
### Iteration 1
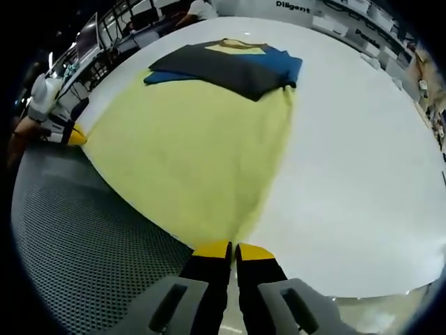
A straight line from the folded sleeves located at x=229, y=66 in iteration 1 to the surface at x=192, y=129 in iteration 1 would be fifteen centimetres long.

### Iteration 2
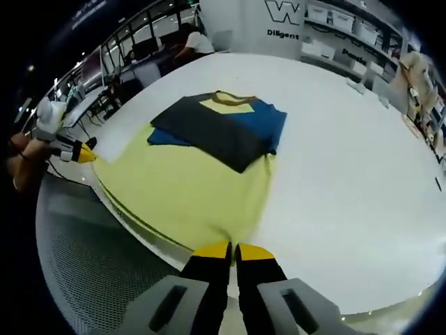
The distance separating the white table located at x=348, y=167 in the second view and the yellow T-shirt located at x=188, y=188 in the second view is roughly thirty-two centimetres.
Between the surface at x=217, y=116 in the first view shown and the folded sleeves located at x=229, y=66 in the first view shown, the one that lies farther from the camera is the folded sleeves located at x=229, y=66 in the first view shown.
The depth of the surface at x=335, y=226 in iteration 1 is twelve centimetres.
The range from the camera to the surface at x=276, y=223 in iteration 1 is twelve centimetres.
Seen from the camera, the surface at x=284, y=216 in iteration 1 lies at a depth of twelve centimetres.
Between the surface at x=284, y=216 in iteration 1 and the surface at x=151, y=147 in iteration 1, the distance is seventeen centimetres.
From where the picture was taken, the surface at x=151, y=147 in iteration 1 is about sixteen centimetres away.
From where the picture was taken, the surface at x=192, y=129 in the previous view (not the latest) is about seventeen centimetres away.
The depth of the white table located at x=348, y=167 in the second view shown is twenty-four centimetres.
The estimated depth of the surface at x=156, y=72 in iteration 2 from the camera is one hundred fifty-seven centimetres.
